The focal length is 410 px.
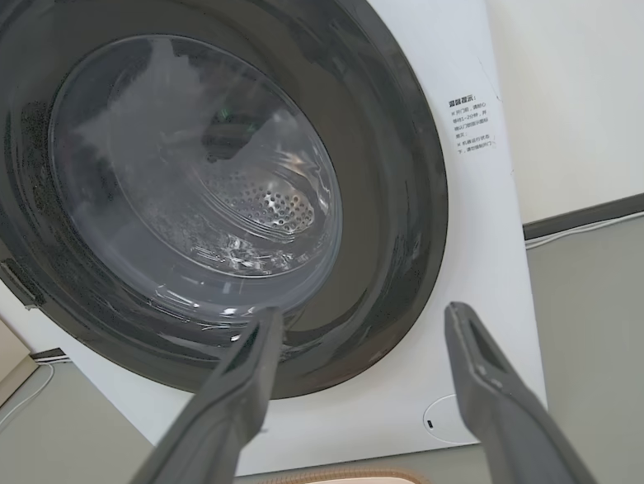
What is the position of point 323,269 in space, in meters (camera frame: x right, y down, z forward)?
(0.002, 0.029, 0.412)

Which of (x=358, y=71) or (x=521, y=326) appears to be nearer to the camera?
(x=358, y=71)

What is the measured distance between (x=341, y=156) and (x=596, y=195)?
2.249 feet

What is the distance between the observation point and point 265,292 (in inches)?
18.52

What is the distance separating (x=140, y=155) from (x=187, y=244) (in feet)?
0.36

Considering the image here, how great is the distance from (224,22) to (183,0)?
0.03m

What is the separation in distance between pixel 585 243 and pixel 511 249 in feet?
1.82

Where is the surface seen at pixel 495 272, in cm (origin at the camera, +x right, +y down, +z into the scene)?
(17.7, 3.1, 39.9)

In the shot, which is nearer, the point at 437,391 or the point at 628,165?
the point at 437,391

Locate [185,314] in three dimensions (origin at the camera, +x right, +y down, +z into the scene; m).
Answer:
(-0.161, 0.086, 0.493)

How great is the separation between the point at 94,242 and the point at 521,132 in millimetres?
706

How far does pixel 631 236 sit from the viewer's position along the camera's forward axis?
0.76 meters

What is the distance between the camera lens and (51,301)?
0.48 meters

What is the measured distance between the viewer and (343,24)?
27.7cm

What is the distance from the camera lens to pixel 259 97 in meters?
0.38

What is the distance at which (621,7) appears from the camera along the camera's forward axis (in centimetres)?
59.2

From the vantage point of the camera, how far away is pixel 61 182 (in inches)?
17.29

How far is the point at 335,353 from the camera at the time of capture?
1.436ft

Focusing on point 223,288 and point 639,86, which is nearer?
point 223,288

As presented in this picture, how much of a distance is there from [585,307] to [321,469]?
527mm

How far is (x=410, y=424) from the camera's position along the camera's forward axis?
0.54 m

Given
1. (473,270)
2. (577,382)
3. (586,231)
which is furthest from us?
(586,231)

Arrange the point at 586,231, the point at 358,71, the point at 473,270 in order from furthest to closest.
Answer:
the point at 586,231 → the point at 473,270 → the point at 358,71
